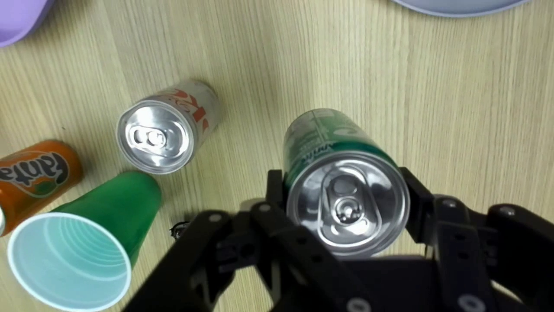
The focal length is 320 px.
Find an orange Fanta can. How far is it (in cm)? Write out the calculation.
Position in the image: (38, 169)
Opposite edges: (10, 154), (46, 204)
Size in pixels = √((46 − 10)² + (204 − 154)²) = 62 px
True size ≈ 5.3 cm
Distance = focal length × true size / size in pixels = 320 × 5.3 / 62 = 27.4 cm
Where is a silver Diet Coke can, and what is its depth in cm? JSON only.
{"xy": [156, 137], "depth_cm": 22.0}
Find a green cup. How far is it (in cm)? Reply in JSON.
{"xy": [112, 201], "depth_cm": 26.9}
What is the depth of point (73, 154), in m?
0.335
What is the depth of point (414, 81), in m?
0.310
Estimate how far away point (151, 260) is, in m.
0.389
